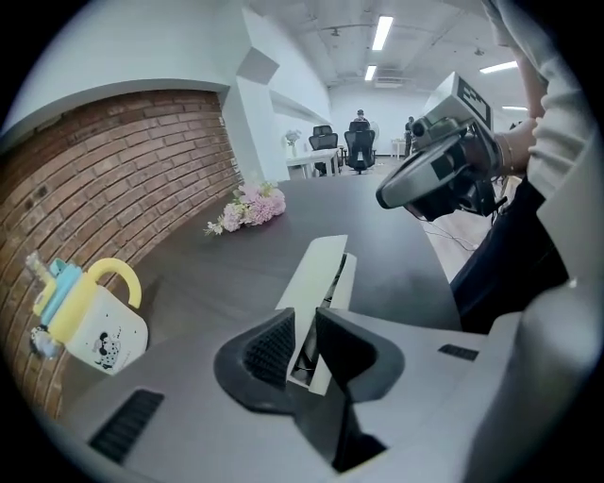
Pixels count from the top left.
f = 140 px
does point (x=260, y=185) sit further than 600 millimetres away from the lens
no
does point (x=327, y=201) sit further than 900 millimetres away from the lens
no
does point (x=359, y=237) sit further than 550 millimetres away from the lens
no
does point (x=342, y=164) sit further than 2000 millimetres away from the lens
yes
